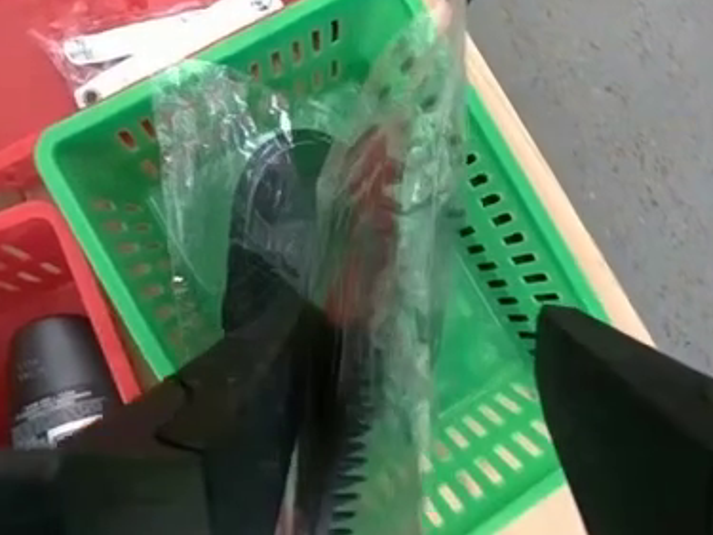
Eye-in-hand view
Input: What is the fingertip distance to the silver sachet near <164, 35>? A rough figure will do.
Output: About 154 millimeters
